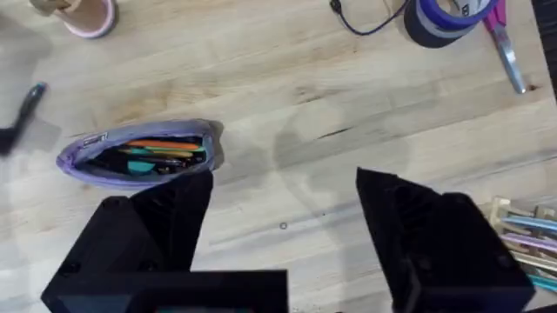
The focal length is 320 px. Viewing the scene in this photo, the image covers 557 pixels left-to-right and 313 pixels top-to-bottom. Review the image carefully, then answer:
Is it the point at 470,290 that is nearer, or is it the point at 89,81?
the point at 470,290

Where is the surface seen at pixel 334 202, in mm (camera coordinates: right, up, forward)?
(82, -79, 500)

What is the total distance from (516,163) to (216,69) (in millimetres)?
488

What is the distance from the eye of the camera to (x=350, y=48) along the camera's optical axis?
492 millimetres

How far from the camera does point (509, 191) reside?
1.612ft

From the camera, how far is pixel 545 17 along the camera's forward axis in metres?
0.489

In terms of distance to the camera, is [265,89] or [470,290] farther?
[265,89]

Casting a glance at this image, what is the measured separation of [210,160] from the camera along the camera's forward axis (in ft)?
1.522

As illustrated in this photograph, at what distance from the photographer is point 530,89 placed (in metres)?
0.485

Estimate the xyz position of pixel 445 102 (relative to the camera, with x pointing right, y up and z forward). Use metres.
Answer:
(0.250, 0.077, 0.490)

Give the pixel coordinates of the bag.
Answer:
[140, 156]

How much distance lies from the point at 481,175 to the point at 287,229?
312mm

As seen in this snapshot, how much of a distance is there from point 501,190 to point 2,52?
81.8 cm

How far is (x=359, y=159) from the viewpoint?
497mm

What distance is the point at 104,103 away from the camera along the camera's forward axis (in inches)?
19.94

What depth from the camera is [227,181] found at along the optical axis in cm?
50.4

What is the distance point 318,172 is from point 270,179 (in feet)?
0.254

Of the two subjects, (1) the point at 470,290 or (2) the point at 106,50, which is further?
(2) the point at 106,50
